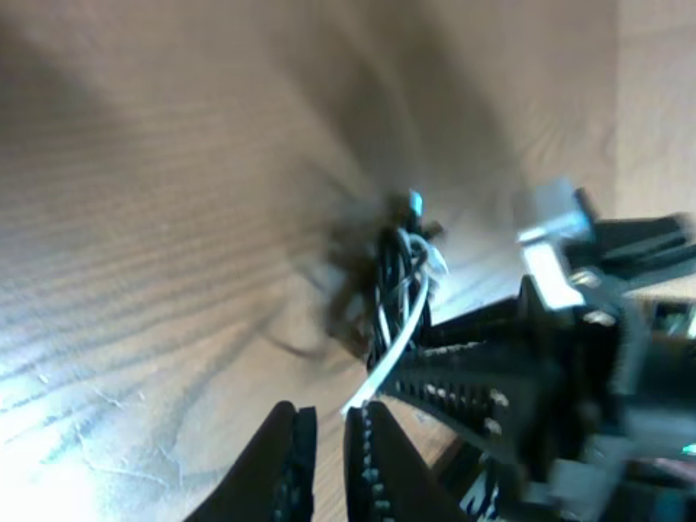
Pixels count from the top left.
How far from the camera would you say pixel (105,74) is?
Approximately 16.3 centimetres.
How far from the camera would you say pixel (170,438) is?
Approximately 19.5 centimetres.
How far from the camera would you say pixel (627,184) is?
Approximately 78.1 centimetres.
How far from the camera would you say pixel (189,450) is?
Approximately 20.3 centimetres.
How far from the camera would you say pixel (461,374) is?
Approximately 20.9 centimetres.
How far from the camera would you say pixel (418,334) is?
Approximately 24.3 centimetres.
